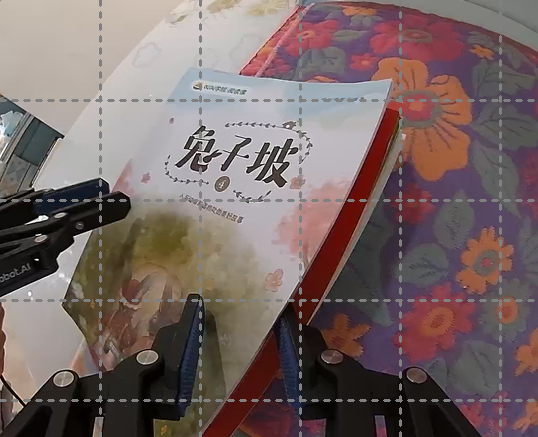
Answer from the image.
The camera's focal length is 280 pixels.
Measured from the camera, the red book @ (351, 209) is 0.132 m away.
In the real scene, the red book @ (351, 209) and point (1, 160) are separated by 1.588 m, point to point.
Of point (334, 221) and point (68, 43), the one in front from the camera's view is point (334, 221).
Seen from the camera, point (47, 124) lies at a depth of 0.935 m.
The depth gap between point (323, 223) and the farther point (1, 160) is 0.781 m.
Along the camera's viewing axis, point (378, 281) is 0.160 m out.
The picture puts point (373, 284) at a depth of 0.161 m.
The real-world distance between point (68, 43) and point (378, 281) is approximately 1.394 m.
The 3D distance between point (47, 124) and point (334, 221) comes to 1.379 m.
